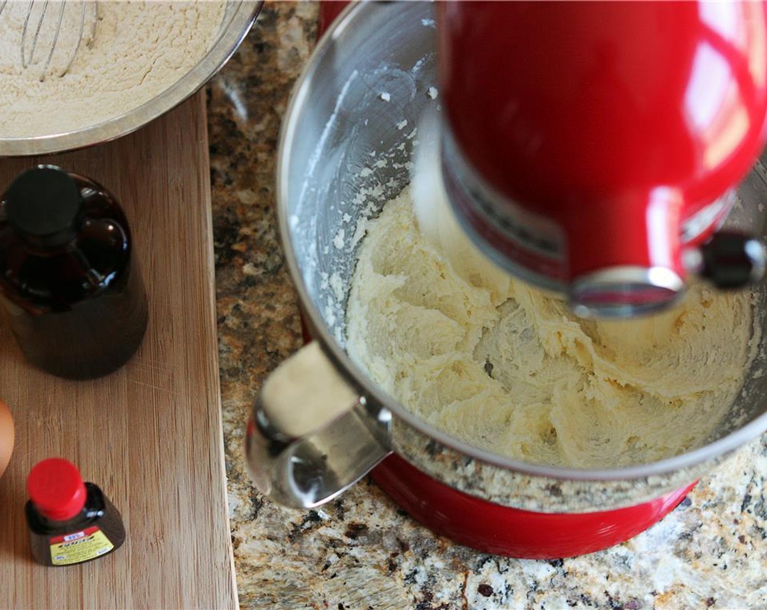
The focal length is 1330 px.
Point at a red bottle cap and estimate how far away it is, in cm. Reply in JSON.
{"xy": [56, 489], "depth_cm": 62.0}
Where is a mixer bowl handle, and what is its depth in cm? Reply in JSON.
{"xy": [311, 433], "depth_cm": 57.4}
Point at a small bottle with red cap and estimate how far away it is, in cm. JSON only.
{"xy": [69, 516], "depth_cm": 63.1}
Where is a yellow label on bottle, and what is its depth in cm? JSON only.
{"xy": [79, 546], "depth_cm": 65.9}
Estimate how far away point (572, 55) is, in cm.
49.2
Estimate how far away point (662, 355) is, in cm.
71.7
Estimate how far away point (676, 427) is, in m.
0.68
